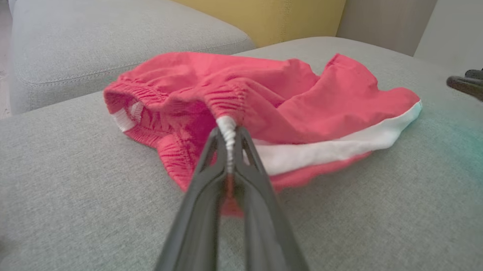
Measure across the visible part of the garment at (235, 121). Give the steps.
Physical size ≈ 29.5 cm
Opposite edges: (116, 121), (411, 121)
Apparent size = 411 − 116 = 295 px
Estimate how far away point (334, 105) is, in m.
0.25
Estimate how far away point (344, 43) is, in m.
0.52
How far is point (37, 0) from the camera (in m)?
0.85
